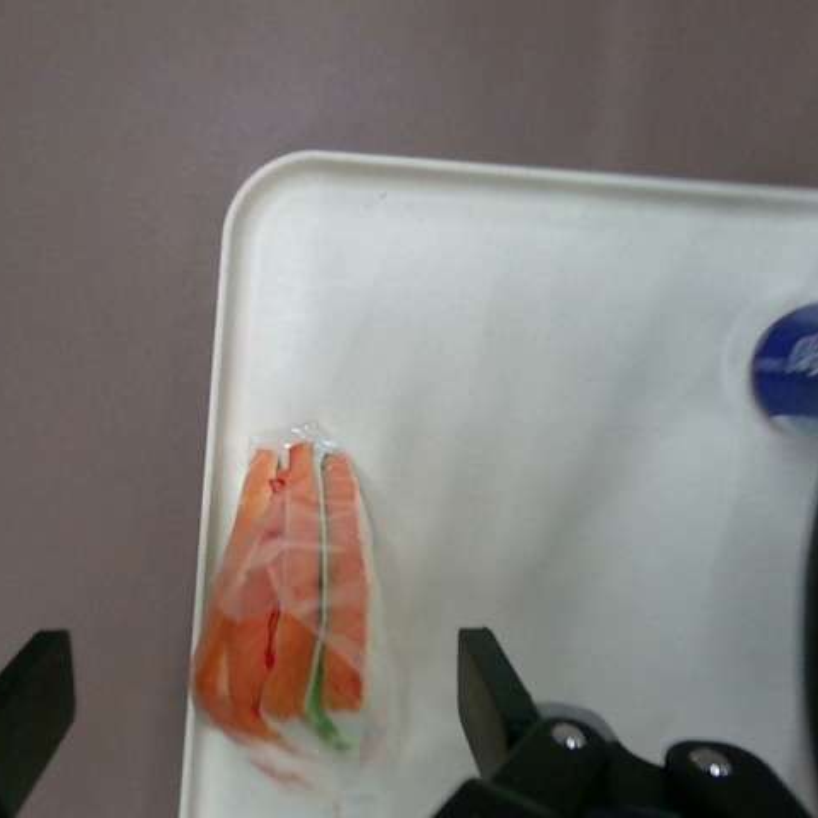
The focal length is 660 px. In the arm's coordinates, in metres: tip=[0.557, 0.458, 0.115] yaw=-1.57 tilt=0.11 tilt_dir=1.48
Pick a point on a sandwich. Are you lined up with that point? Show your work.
Sandwich: pixel (292, 607)
Where the gripper would land: (305, 545)
Gap right in the image ≈ -0.002 m
Gap up in the image ≈ -0.014 m
Image right, in the arm's axes = (cos(yaw), sin(yaw)) = (cos(-1.57), sin(-1.57)) = (0.001, -1.000)
Image up, in the arm's axes = (-sin(yaw), cos(yaw)) = (1.000, 0.001)
Move = gap right * image right + gap up * image up = -0.002 * (0.001, -1.000) + (-0.014) * (1.000, 0.001) = (-0.014, 0.002) m
New position = tip + move = (0.557, 0.458) + (-0.014, 0.002) = (0.543, 0.460) m
Length of the move = sqrt((-0.014)^2 + 0.002^2) = 0.014 m
Lined up (within 0.02 m)? 0.014 < 0.02, so yes
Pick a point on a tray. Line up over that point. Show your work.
Tray: pixel (559, 428)
Where the gripper would land: (305, 545)
Gap right in the image ≈ 0.094 m
Gap up in the image ≈ 0.032 m
Image right, in the arm's axes = (cos(yaw), sin(yaw)) = (cos(-1.57), sin(-1.57)) = (0.001, -1.000)
Image up, in the arm's axes = (-sin(yaw), cos(yaw)) = (1.000, 0.001)
Move = gap right * image right + gap up * image up = 0.094 * (0.001, -1.000) + 0.032 * (1.000, 0.001) = (0.032, -0.094) m
New position = tip + move = (0.557, 0.458) + (0.032, -0.094) = (0.589, 0.364) m
Length of the move = sqrt(0.032^2 + (-0.094)^2) = 0.099 m
Lined up before the move (within 0.02 m)? 0.099 >= 0.02, so no
